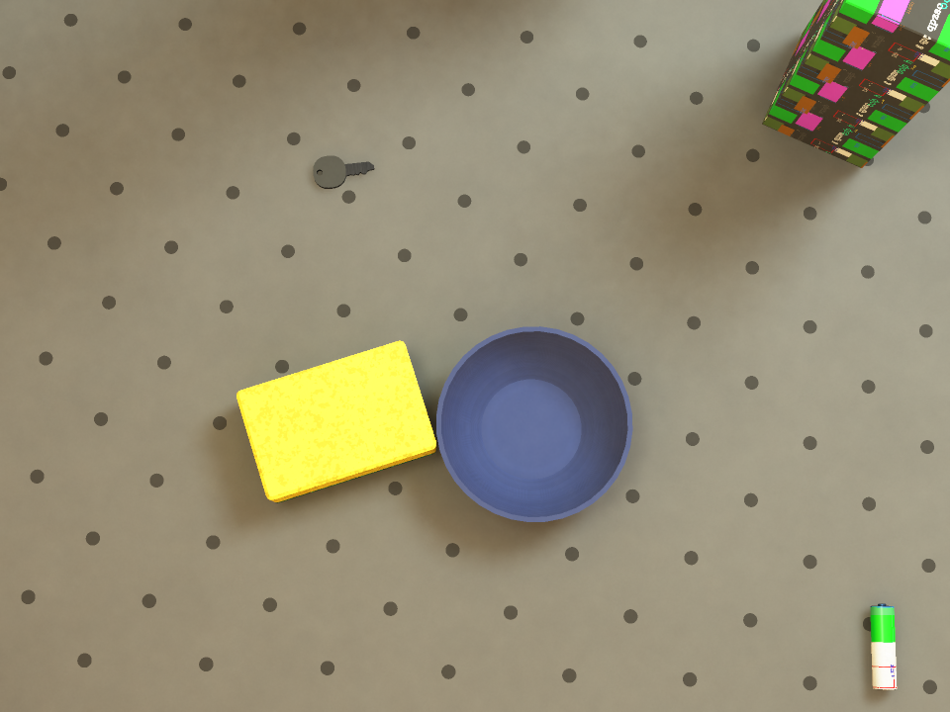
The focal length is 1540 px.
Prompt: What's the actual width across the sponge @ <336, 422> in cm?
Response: 7.0 cm.

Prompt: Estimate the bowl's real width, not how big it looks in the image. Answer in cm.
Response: 11.8 cm.

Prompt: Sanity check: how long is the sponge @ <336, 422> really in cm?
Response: 10.5 cm.

